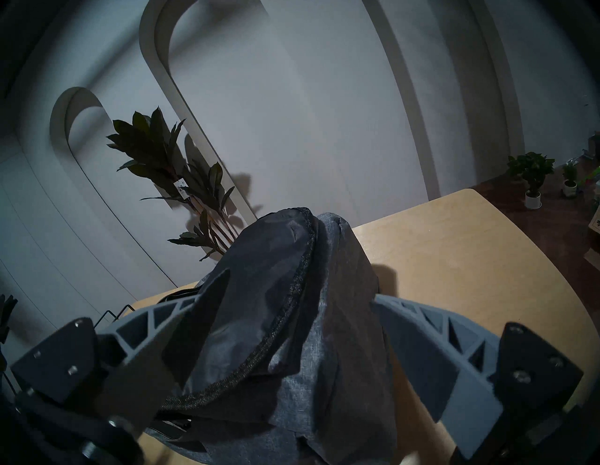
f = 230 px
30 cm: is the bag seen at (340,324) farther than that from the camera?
Nope
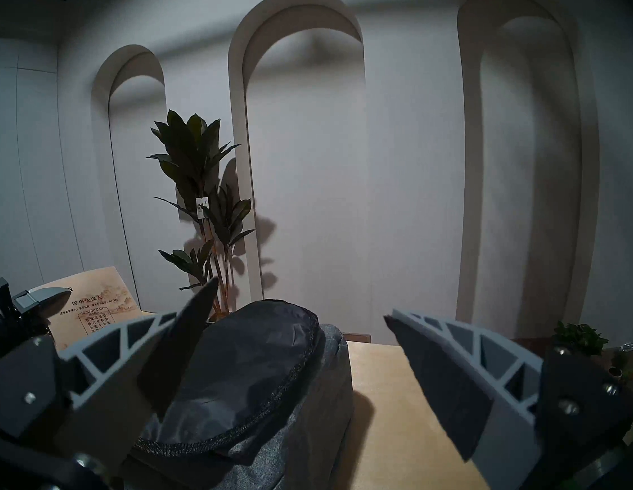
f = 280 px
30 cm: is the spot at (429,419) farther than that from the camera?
Yep
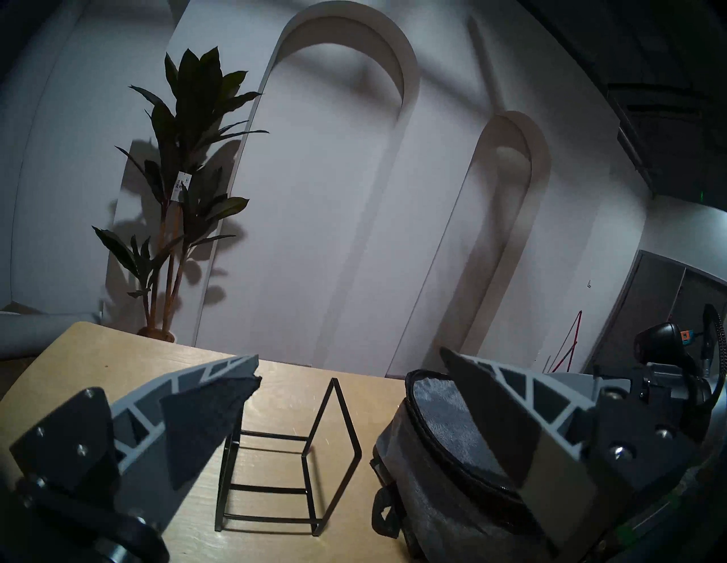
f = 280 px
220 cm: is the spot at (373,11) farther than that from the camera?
Nope
